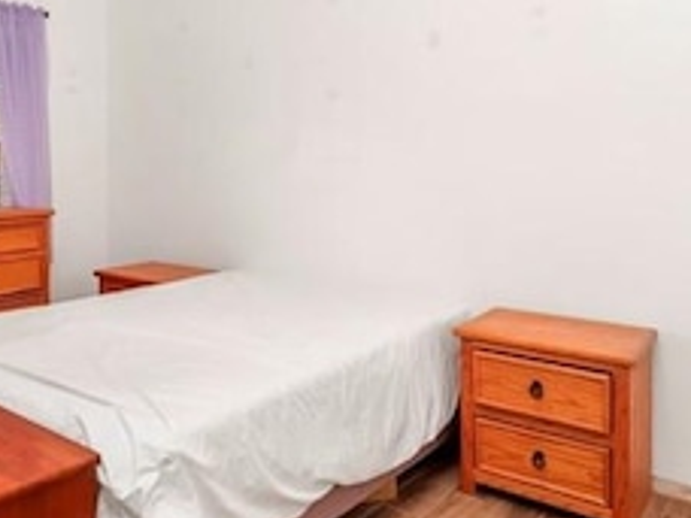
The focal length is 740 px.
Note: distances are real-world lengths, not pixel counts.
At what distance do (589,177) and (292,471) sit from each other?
1558 mm

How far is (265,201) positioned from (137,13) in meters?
1.42

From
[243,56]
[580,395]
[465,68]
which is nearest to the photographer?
[580,395]

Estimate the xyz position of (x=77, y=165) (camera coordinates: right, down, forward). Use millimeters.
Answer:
(-1582, -558, 4107)

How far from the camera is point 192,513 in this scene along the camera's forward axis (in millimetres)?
1681

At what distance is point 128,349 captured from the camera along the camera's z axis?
2.19m

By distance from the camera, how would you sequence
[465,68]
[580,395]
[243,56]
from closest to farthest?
[580,395], [465,68], [243,56]

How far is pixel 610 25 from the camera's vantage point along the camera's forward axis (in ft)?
8.99

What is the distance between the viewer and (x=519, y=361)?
261cm

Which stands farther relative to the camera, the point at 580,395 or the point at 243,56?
the point at 243,56

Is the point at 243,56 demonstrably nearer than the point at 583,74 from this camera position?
No

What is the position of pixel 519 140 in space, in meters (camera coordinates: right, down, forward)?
(0.63, -0.48, 2.96)

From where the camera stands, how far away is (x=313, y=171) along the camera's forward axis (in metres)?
3.49

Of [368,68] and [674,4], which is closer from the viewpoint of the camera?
[674,4]

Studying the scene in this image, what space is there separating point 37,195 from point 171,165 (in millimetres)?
741

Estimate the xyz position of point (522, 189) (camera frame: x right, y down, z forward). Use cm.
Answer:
(64, -29, 298)

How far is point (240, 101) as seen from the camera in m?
3.67

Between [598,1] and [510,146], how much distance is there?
0.60 m

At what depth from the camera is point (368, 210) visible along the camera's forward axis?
132 inches

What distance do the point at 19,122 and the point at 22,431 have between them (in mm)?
2525

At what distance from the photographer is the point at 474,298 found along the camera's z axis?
313 centimetres

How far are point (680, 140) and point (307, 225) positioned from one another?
1571mm

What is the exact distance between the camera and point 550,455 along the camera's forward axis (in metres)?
2.60
